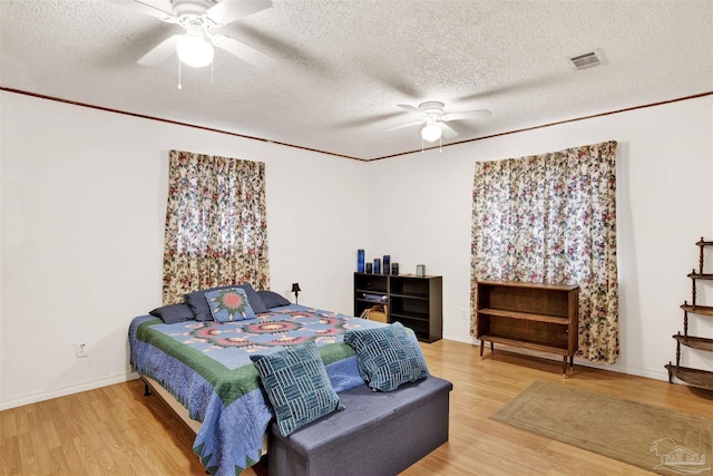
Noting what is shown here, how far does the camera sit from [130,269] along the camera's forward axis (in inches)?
155

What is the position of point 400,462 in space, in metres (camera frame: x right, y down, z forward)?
(0.27, 1.37, 2.39)

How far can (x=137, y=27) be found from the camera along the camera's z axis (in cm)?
234

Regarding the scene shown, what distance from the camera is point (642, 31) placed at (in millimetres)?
2377

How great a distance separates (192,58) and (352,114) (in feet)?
7.06

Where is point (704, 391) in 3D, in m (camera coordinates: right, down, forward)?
(3.10, 1.37, 3.48)

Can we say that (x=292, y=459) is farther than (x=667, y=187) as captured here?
No

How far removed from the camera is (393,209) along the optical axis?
605cm

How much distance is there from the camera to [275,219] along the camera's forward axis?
16.8 feet

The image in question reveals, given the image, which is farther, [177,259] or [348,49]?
[177,259]

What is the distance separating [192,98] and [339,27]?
182 cm

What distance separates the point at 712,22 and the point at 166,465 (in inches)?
166

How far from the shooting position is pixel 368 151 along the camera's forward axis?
575 centimetres

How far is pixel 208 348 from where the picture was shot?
2803 mm

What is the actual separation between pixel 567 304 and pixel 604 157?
1.55 metres

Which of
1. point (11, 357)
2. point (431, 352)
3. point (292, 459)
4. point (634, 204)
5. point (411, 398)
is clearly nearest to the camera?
point (292, 459)

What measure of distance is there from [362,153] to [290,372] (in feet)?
13.9

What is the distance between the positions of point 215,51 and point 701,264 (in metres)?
4.38

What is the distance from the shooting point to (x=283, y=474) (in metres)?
2.12

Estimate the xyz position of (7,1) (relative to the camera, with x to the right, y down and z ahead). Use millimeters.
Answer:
(-1847, -1249, 2064)

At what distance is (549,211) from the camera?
172 inches

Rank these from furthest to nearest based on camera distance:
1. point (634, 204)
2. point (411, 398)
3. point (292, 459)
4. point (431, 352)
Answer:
point (431, 352), point (634, 204), point (411, 398), point (292, 459)
